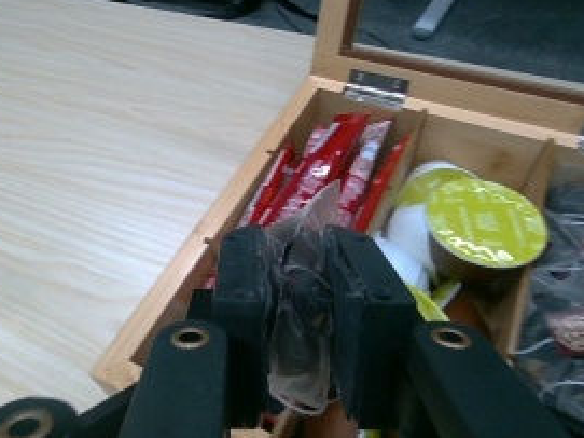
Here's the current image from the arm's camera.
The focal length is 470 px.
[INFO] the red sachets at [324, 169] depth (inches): 9.9
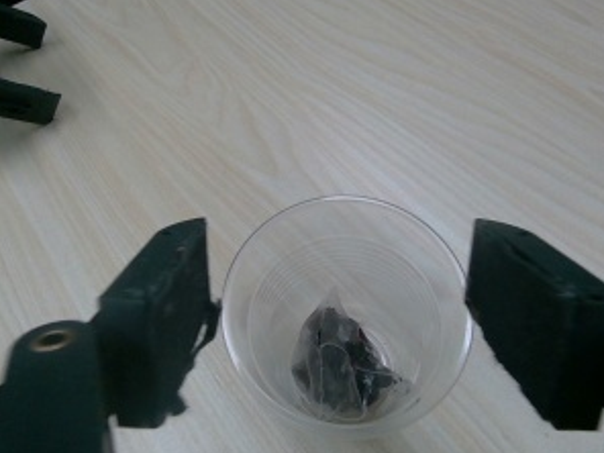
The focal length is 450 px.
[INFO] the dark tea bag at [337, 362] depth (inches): 7.0
